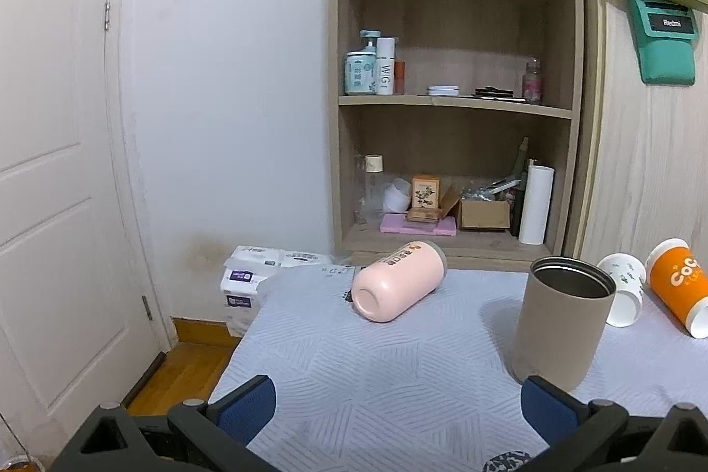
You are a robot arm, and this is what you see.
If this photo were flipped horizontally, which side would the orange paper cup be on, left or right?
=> left
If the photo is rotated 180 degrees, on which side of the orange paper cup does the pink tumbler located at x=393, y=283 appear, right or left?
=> right
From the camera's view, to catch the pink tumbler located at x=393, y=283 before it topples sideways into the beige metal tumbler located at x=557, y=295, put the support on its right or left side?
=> right
